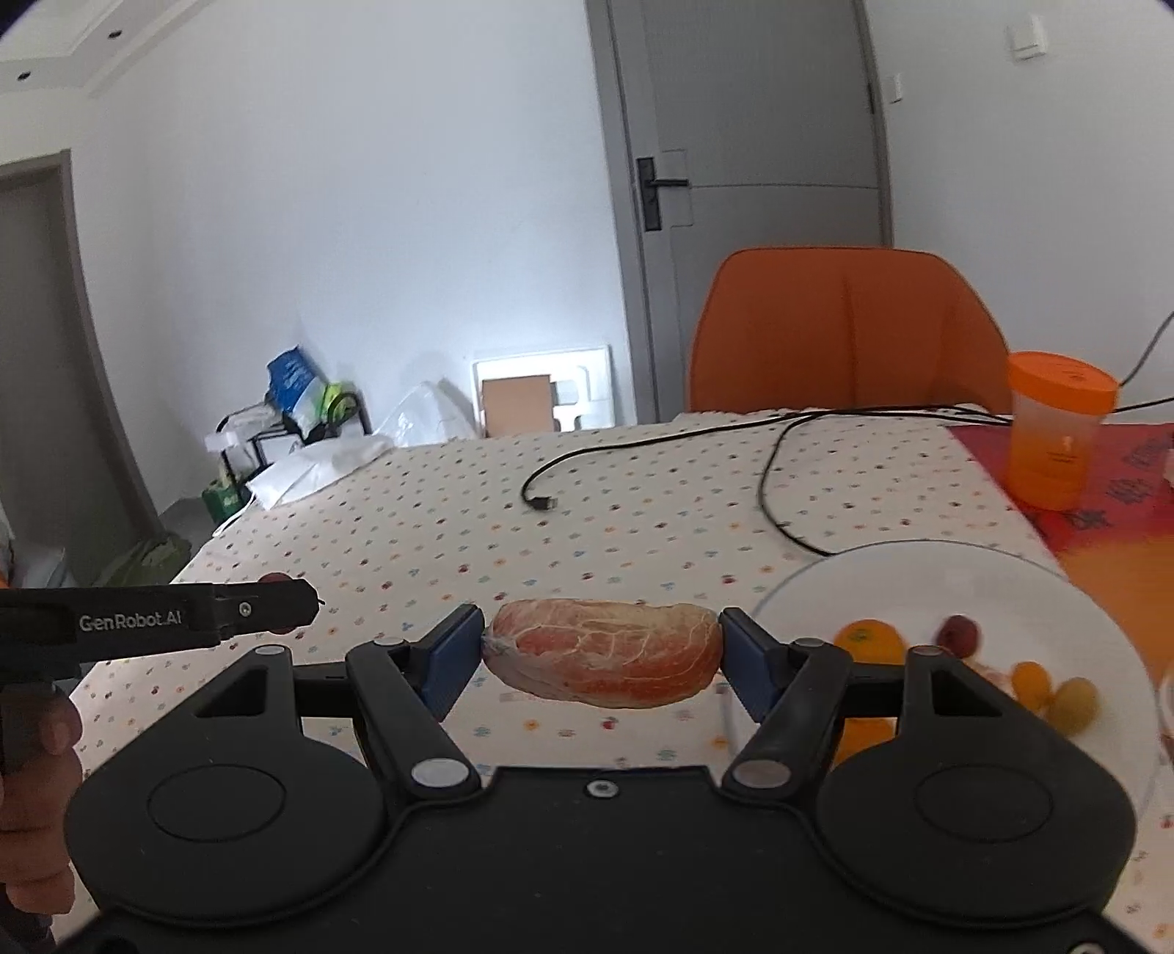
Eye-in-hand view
For the peeled pinkish citrus segment to have a larger x coordinate than the orange-lidded jar, which way must the x-axis increase across the image: right or left? Answer: left
Which way, right or left in the image, would the peeled pinkish citrus segment be shoved if the orange-lidded jar were pushed straight into it? Answer: left
Leaving out the nearer of the peeled pinkish citrus segment and the orange-lidded jar to the camera, is the peeled pinkish citrus segment the one left? Answer: no
When handing tools across in bottom-to-top image order, which of the orange-lidded jar or the peeled pinkish citrus segment passes over first? Answer: the peeled pinkish citrus segment
Is more or less of the white plate at pixel x=918, y=580 found on the photo's right half than on its left half? Answer: more
